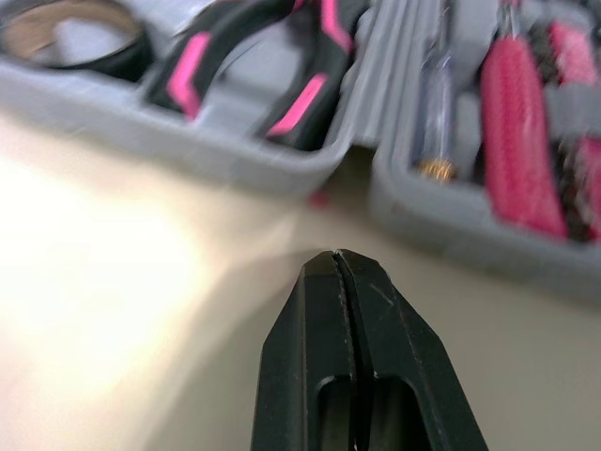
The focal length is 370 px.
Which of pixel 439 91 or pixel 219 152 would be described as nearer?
pixel 219 152

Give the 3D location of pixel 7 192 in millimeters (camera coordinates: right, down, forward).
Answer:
(-70, -9, 85)

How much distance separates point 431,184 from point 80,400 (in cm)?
9.3

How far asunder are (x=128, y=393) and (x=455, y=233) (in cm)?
8.3

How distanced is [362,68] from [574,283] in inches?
3.27

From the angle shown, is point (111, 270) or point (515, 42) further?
point (515, 42)

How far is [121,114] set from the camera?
0.296 ft

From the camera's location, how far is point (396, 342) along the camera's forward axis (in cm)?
6.2

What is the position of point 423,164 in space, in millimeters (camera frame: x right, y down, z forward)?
(33, -18, 103)

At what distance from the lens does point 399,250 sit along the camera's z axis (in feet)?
0.327

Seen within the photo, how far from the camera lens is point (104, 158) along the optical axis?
0.302 feet

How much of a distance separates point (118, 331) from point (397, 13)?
139 millimetres

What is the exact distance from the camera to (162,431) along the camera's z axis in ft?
0.237

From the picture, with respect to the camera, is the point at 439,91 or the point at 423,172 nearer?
the point at 423,172

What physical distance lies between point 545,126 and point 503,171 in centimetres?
3.7

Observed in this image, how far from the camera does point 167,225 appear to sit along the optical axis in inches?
3.53

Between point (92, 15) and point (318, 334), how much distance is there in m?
0.108

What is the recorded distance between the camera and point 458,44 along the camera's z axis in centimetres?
14.3

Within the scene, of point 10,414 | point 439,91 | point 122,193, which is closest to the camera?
point 10,414

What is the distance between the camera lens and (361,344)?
62 millimetres

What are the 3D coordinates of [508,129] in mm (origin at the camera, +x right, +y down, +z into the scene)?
(65, -32, 116)

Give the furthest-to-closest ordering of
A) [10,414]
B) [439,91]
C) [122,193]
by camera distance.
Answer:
[439,91] → [122,193] → [10,414]

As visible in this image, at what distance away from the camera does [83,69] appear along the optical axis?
92 mm
